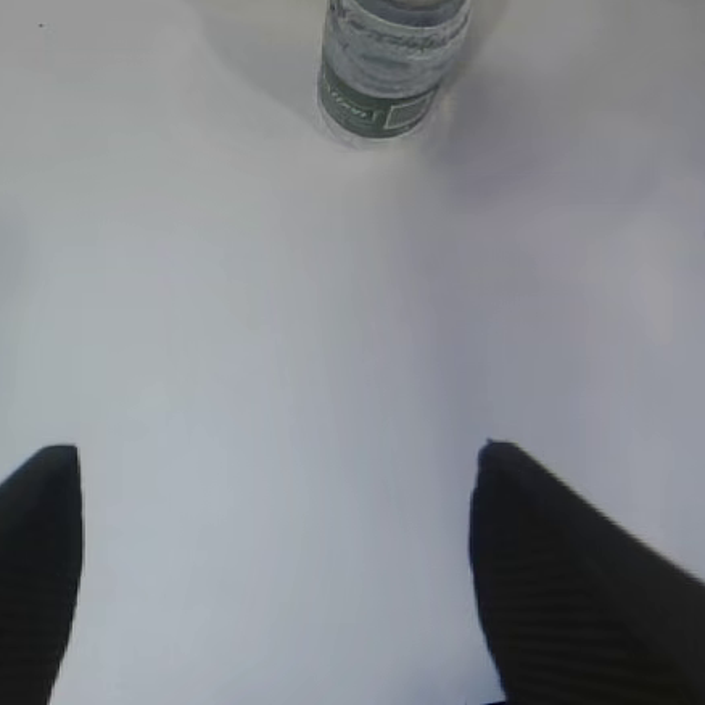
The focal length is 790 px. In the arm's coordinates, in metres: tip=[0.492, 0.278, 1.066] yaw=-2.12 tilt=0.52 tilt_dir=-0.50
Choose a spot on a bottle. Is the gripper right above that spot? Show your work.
Bottle: pixel (395, 32)
Going straight down, the gripper lands at: (286, 440)
Gap right in the image ≈ 0.041 m
Gap up in the image ≈ 0.160 m
Image right, in the arm's axes = (cos(yaw), sin(yaw)) = (cos(-2.12), sin(-2.12)) = (-0.522, -0.853)
Image up, in the arm's axes = (-sin(yaw), cos(yaw)) = (0.853, -0.522)
Move = gap right × image right + gap up × image up = 0.041 × (-0.522, -0.853) + 0.160 × (0.853, -0.522) = (0.115, -0.118) m
Goal = tip + move = (0.492, 0.278) + (0.115, -0.118) = (0.607, 0.160) m
Distance to move = √(0.115² + (-0.118)²) = 0.165 m
Lined up (within 0.02 m)? 0.165 ≥ 0.02, so no
